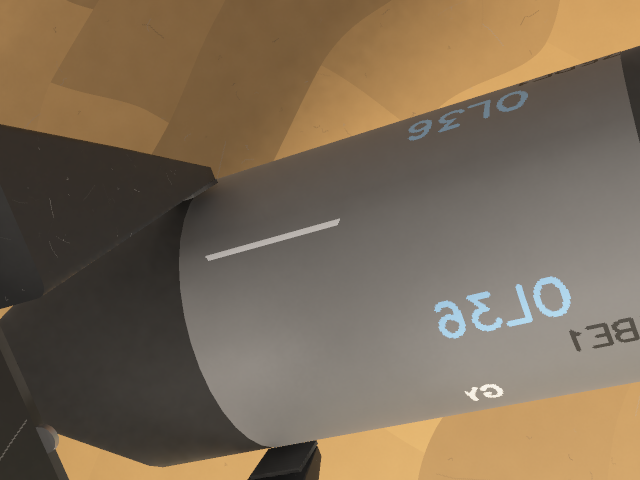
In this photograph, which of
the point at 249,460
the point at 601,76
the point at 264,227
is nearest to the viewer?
the point at 601,76

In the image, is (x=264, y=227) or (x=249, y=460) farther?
(x=249, y=460)

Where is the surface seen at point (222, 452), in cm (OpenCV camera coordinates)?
(-2.6, 5.7, 24.5)

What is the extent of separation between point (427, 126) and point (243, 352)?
69mm

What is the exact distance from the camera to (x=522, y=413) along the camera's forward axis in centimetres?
33.5

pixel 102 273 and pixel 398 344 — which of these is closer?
pixel 398 344

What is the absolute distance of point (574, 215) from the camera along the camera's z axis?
0.609ft

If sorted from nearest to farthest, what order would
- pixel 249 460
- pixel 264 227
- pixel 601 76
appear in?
pixel 601 76
pixel 264 227
pixel 249 460

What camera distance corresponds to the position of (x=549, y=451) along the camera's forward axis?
1.094 ft

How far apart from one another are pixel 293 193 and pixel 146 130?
141 millimetres

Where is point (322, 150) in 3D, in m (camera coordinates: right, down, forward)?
(0.001, -0.022, 0.230)

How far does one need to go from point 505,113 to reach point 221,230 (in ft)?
0.239

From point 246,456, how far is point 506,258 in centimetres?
17.4

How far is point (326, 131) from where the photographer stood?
0.344 m

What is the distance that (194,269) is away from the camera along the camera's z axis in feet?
0.730

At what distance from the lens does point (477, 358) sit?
7.93 inches

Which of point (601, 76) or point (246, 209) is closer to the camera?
point (601, 76)

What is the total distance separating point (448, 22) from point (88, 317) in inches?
7.35

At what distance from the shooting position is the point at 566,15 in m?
0.347

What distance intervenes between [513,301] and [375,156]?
0.157 ft

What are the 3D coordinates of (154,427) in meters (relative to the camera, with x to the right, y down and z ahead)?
(-0.042, 0.048, 0.235)

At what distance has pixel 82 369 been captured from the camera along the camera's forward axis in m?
0.234

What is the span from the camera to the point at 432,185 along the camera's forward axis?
0.201m
